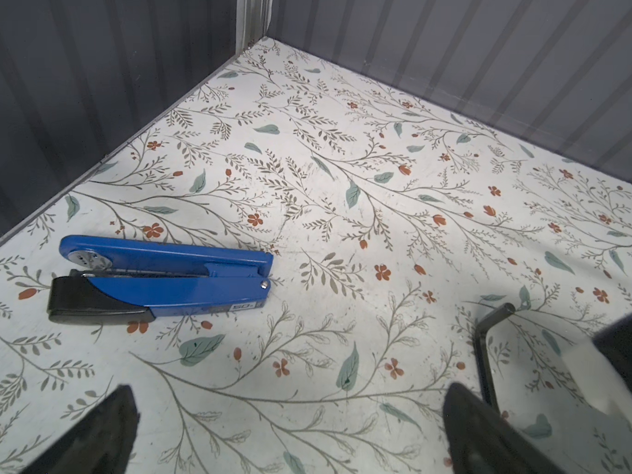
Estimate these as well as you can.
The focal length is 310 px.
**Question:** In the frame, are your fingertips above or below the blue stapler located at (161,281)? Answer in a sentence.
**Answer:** In the frame, the fingertips are below the blue stapler located at (161,281).

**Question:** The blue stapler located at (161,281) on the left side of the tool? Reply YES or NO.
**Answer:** YES

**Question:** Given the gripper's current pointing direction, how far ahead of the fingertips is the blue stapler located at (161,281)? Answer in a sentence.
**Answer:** The gripper's remaining advance to be level with the blue stapler located at (161,281) is 11.9 centimetres.

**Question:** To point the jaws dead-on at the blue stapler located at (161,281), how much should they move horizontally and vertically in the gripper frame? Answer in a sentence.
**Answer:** The gripper should go 8.8 centimetres to the left and 4.4 centimetres down.

